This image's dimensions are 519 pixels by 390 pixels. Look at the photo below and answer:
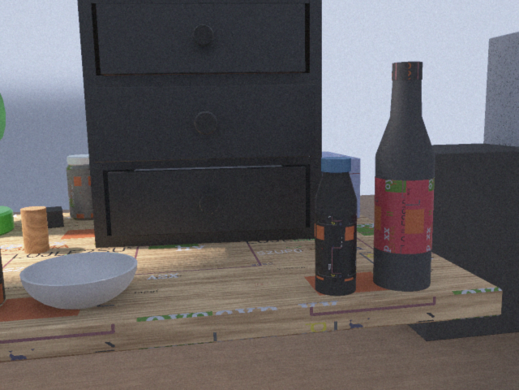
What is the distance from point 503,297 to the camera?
6.779 ft

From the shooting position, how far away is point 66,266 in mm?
548

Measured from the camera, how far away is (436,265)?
0.60 m

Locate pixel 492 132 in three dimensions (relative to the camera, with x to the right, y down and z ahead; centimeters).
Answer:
(107.2, -28.5, 232.1)

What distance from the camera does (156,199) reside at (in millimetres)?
698

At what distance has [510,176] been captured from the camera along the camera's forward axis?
1.99 m

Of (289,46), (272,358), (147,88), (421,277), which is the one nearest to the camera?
(421,277)

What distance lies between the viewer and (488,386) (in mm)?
1704

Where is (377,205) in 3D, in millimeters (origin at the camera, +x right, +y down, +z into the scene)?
(123, 11, 528)

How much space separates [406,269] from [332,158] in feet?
0.45

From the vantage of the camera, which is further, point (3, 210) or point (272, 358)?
point (272, 358)

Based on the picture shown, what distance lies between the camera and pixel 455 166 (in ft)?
6.36

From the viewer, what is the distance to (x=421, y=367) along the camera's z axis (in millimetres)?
1836

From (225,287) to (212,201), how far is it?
0.540 feet

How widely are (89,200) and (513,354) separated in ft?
5.70

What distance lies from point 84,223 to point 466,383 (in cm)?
144.8

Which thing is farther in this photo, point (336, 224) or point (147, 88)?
point (147, 88)
